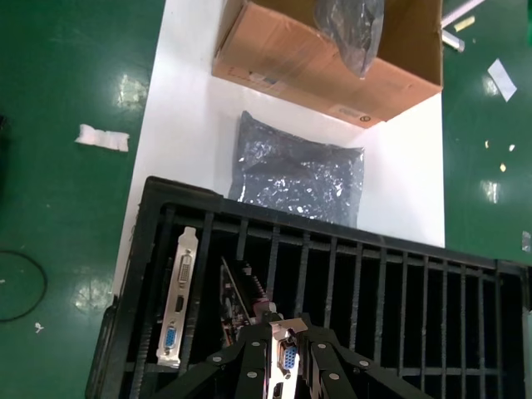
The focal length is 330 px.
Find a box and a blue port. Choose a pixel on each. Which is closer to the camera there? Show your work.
Box: at (274, 51), depth ≈ 43.1 cm
Blue port: at (170, 332), depth ≈ 28.3 cm
Compare the depths: 28.3 < 43.1
Closer to the camera: blue port
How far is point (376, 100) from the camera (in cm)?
51.2
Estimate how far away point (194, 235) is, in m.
0.309
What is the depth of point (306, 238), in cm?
38.2
